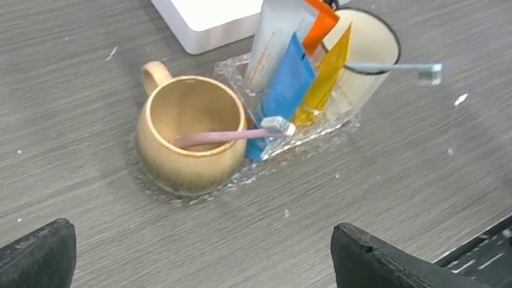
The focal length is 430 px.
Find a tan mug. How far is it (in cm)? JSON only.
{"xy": [191, 106], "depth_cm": 41.4}
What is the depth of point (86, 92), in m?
0.473
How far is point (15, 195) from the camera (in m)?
0.410
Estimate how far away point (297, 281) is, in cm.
41.8
